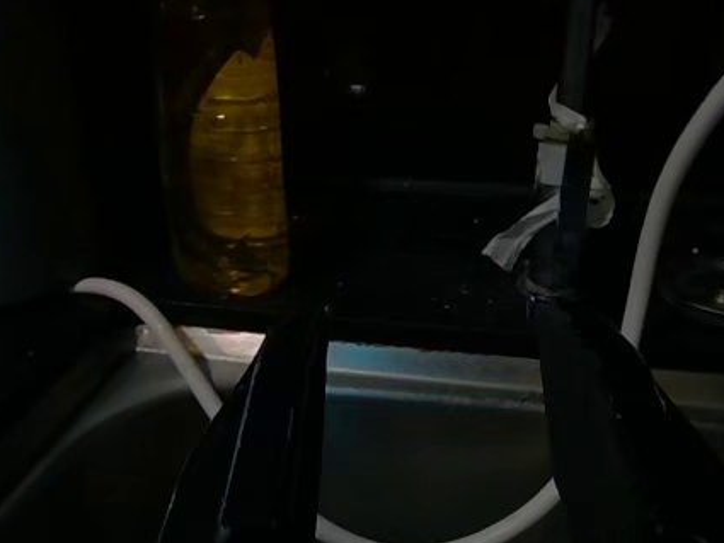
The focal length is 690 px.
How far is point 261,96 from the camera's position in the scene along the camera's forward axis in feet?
1.318

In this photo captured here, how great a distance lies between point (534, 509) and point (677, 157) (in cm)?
20.3

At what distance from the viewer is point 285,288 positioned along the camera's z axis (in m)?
0.455

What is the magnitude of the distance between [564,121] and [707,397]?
16.9 cm

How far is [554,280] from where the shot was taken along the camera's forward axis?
0.411 m

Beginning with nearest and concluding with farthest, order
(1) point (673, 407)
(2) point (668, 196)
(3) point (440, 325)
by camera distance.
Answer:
(1) point (673, 407) < (2) point (668, 196) < (3) point (440, 325)

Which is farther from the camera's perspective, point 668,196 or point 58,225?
point 58,225

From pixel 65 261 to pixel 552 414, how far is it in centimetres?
39.9

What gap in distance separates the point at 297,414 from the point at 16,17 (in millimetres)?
375

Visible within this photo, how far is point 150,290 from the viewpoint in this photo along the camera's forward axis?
455 millimetres

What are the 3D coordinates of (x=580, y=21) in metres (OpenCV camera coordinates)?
(0.114, -0.132, 0.351)

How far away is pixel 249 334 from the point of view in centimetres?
43.0

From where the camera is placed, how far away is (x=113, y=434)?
392 mm

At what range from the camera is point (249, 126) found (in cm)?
41.1

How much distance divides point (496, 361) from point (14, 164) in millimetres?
298

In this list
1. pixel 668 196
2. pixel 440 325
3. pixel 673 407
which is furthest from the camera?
pixel 440 325

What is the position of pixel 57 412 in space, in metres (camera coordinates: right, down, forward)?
(-0.163, 0.074, 0.378)

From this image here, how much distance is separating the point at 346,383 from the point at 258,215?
0.118 meters

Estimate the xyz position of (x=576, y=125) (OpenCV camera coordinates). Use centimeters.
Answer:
(11.8, -8.1, 37.3)

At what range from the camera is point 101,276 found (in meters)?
0.461

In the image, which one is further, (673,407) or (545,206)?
(545,206)

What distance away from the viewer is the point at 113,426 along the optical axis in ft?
1.287

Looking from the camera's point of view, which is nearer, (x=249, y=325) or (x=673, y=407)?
(x=673, y=407)
